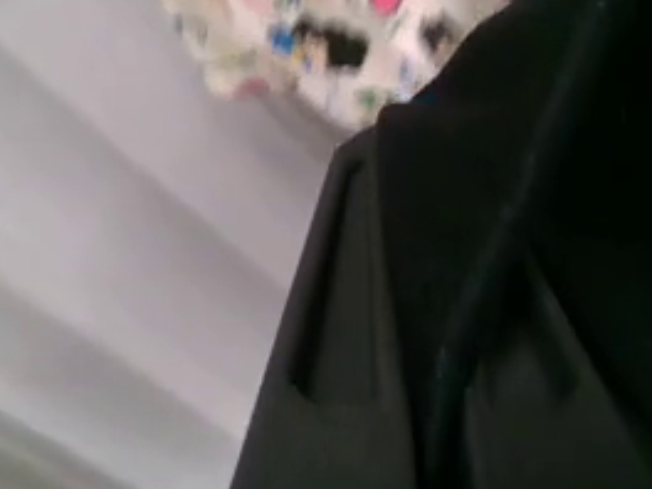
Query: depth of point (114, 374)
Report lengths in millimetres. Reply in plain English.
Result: The z-distance from the camera to point (114, 374) is 1101 millimetres.
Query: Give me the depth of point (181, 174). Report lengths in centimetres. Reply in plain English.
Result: Point (181, 174) is at a depth of 102.4 centimetres.
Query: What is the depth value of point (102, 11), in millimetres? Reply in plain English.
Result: From the viewpoint of this photo, point (102, 11) is 886 millimetres away.
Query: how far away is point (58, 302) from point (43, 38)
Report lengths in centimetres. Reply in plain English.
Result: Going straight from point (43, 38) to point (58, 302) covers 33.3 centimetres.
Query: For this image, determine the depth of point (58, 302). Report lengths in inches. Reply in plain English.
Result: In camera coordinates, point (58, 302) has a depth of 39.8 inches.
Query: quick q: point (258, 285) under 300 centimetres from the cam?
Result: yep
